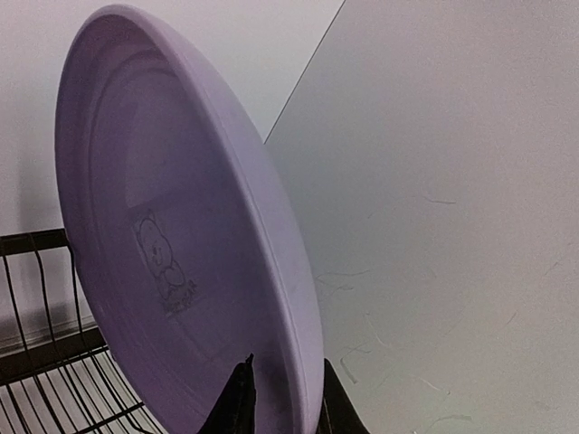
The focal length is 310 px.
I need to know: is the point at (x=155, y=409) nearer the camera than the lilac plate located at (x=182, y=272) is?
No

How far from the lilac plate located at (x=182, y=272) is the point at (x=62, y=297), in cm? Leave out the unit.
32.8

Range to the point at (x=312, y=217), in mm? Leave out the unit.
422

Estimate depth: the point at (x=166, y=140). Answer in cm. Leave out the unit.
10.3

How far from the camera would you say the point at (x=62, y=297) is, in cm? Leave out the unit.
32.7

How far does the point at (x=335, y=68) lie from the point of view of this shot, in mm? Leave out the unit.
377

